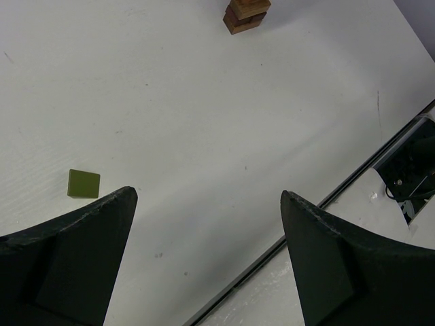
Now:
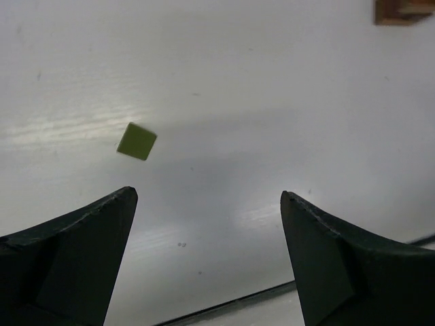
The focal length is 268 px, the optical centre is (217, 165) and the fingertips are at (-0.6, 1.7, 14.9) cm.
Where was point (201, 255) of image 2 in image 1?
[180, 257]
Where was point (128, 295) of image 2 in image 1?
[128, 317]
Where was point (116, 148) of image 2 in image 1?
[66, 193]
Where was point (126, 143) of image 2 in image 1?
[74, 186]
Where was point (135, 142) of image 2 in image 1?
[82, 185]
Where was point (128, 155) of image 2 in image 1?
[80, 196]
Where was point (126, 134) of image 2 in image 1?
[70, 179]
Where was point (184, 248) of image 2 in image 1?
[162, 258]
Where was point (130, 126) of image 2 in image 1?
[71, 172]
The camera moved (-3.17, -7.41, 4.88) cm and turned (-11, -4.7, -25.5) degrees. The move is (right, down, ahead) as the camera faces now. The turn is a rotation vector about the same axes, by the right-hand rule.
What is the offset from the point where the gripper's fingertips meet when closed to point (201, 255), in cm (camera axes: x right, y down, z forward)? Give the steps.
Same point in image 1: (180, 257)
Lens distortion: small
Corrected for the turn = (180, 257) rotated by (11, 4.7, 25.5) degrees = (179, 185)
Parallax in y = 185 − 255 = -70 px
Pixels from centre = 185 − 165 = 20 px
Depth = (focal length × move down − pixels from centre × move ahead) ÷ parallax = (268 × (-7.41) − 20 × 4.88) ÷ (-70) = (-1985.88 − 97.6) ÷ (-70) = -2083.48 ÷ (-70) = 29.8 cm
Right of the camera = (x − centre x) × depth ÷ focal length = (201 − 217) × 29.8 ÷ 268 = -1.8 cm
Down from the camera = (y − centre y) × depth ÷ focal length = (255 − 165) × 29.8 ÷ 268 = 10.0 cm
Offset = (right, down, depth) − fingertips = (-1.8, 10.0, 29.8) − (-0.6, 1.7, 14.9) = (-1.2, 8.3, 14.9) cm
Between the fingers? no
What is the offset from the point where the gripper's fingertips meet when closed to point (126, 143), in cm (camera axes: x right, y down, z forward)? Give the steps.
Same point in image 1: (74, 186)
Lens distortion: small
Corrected for the turn = (74, 186) rotated by (11, 4.7, 25.5) degrees = (113, 78)
Parallax in y = 78 − 143 = -65 px
Pixels from centre = 78 − 165 = -87 px
Depth = (focal length × move down − pixels from centre × move ahead) ÷ parallax = (268 × (-7.41) − (-87) × 4.88) ÷ (-65) = (-1985.88 − (-424.56)) ÷ (-65) = -1561.32 ÷ (-65) = 24.0 cm
Right of the camera = (x − centre x) × depth ÷ focal length = (126 − 217) × 24.0 ÷ 268 = -8.1 cm
Down from the camera = (y − centre y) × depth ÷ focal length = (143 − 165) × 24.0 ÷ 268 = -2.0 cm
Offset = (right, down, depth) − fingertips = (-8.1, -2.0, 24.0) − (-0.6, 1.7, 14.9) = (-7.5, -3.7, 9.1) cm
Between the fingers? no
